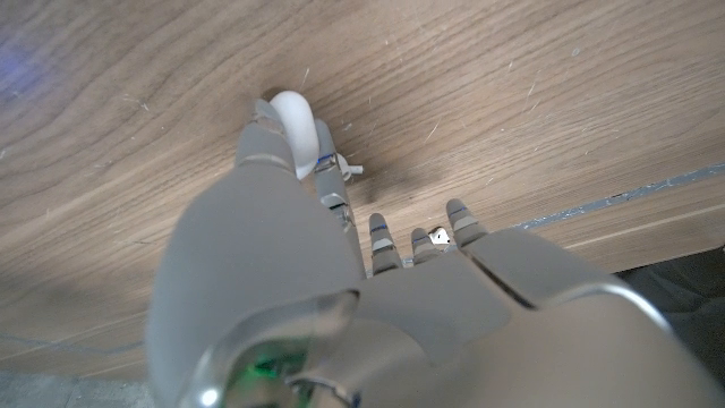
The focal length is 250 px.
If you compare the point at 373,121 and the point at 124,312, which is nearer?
the point at 373,121

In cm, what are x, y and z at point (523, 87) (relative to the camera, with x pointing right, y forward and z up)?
(11.2, 16.9, 7.5)

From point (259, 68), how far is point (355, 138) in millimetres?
72

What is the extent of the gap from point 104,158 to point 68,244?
0.424 feet

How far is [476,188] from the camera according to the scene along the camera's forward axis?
0.789ft

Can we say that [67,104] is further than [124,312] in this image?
No

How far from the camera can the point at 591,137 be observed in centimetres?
20.9

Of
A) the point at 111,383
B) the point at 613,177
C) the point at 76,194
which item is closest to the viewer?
the point at 76,194

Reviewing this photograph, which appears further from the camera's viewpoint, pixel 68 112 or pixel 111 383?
pixel 111 383

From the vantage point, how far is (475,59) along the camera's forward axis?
15.2 cm

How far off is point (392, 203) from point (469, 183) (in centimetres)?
7.3

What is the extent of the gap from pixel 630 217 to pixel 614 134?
0.583 ft

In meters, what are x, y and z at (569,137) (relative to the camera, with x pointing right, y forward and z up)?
(0.173, 0.206, 0.055)

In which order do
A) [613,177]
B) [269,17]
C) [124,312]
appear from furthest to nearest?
[124,312] > [613,177] > [269,17]

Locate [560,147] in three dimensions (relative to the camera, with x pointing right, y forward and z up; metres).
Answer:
(0.172, 0.213, 0.049)

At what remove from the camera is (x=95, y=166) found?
177mm

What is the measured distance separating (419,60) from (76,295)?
0.448m

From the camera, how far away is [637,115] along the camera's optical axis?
19.7cm

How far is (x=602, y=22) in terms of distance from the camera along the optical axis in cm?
14.4

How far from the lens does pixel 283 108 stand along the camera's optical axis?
5.62 inches

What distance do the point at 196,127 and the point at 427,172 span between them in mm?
175

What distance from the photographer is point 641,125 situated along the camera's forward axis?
0.670 ft

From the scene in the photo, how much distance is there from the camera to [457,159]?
0.210 m
